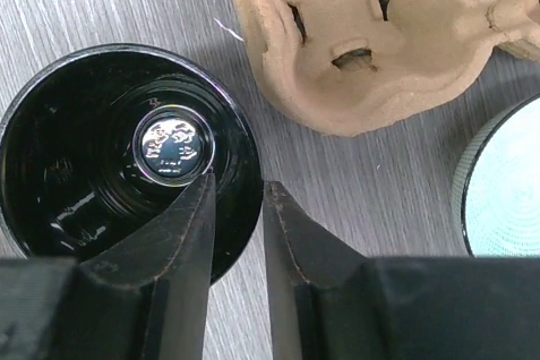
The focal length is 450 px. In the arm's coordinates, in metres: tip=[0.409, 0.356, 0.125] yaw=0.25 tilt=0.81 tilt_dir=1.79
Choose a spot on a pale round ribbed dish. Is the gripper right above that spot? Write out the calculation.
Pale round ribbed dish: at (529, 190)
Spot straight below the gripper: (234, 156)
Offset right in the image: about 0.163 m
Offset up in the image: about -0.016 m
Image right, in the arm's axes = (cos(yaw), sin(yaw)) = (cos(0.25), sin(0.25)) = (0.969, 0.247)
Image up, in the arm's axes = (-sin(yaw), cos(yaw)) = (-0.247, 0.969)
Move = offset right * image right + offset up * image up = 0.163 * (0.969, 0.247) + (-0.016) * (-0.247, 0.969) = (0.162, 0.025) m
Target = tip + move = (0.409, 0.356) + (0.162, 0.025) = (0.571, 0.381) m
Length of the move = sqrt(0.162^2 + 0.025^2) = 0.164 m
Lined up (within 0.02 m)? 0.164 >= 0.02, so no
